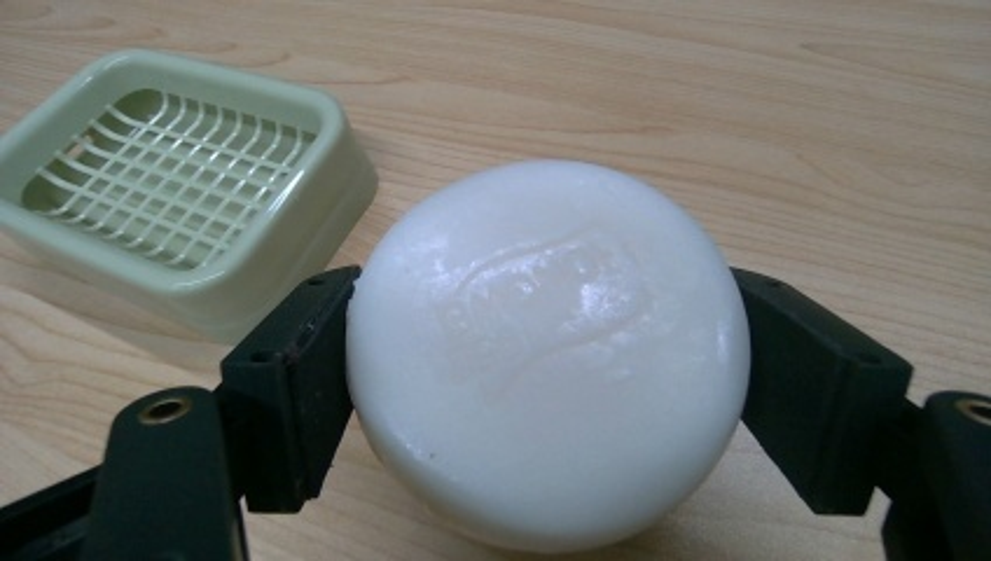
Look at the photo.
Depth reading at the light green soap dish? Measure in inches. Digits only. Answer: 7.2
